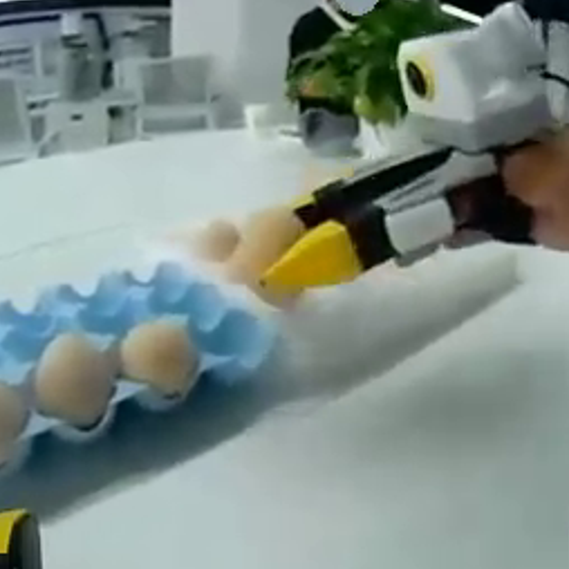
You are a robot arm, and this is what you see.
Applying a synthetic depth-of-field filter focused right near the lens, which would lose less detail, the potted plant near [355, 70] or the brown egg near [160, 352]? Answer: the brown egg
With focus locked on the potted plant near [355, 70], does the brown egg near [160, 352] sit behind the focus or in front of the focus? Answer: in front of the focus
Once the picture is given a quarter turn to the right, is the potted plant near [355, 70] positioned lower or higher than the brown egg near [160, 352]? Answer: lower
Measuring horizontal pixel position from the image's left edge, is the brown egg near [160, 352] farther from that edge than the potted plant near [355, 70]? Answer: no
